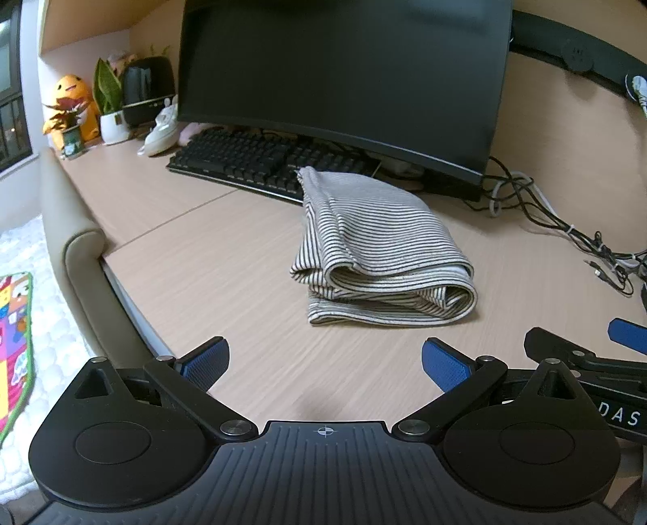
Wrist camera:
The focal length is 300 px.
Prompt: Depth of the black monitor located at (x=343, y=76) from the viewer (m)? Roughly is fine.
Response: 0.38

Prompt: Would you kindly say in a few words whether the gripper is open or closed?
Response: It is open

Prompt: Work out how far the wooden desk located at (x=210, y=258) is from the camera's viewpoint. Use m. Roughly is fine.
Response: 0.34

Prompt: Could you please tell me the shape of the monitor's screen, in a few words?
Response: A wide rectangle

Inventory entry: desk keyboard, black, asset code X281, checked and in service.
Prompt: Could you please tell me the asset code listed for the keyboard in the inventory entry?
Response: The asset code listed for the keyboard is X281.

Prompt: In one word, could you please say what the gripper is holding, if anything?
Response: Nothing

